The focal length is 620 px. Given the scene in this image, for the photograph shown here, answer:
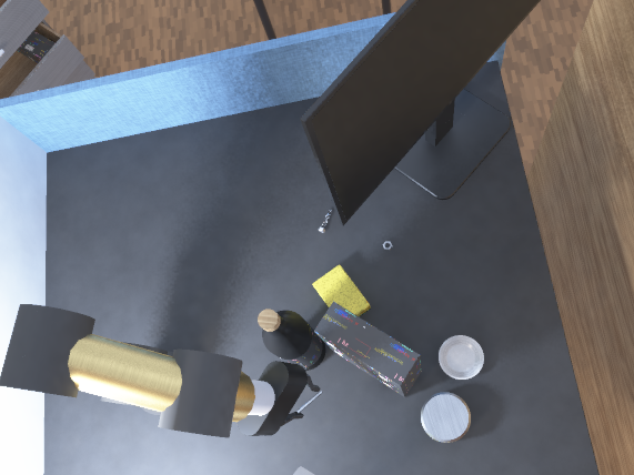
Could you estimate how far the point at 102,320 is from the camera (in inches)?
49.54

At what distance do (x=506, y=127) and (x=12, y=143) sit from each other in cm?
100.4

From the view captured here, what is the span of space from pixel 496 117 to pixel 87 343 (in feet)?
2.910

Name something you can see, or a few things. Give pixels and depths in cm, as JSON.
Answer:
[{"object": "can", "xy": [445, 417], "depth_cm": 105.4}, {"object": "bottle", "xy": [291, 337], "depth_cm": 95.5}, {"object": "sponge", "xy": [341, 291], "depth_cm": 116.4}, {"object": "box", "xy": [370, 349], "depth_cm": 93.6}]

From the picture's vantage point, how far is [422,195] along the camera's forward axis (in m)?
1.230

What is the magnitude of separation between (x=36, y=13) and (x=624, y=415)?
6.151ft

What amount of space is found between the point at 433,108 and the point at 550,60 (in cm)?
125.5

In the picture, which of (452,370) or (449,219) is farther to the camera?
(449,219)

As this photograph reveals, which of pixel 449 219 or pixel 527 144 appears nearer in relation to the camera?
pixel 449 219

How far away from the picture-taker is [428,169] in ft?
4.052

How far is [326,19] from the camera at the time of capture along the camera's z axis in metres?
2.319

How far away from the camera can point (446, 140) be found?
4.096ft

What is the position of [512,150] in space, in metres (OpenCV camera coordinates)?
(0.383, -0.170, 1.229)

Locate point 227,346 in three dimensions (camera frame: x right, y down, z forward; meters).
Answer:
(-0.175, 0.213, 1.196)

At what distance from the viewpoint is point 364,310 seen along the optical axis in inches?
45.39

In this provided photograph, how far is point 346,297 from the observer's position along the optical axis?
1158mm

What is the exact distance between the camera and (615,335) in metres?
1.345
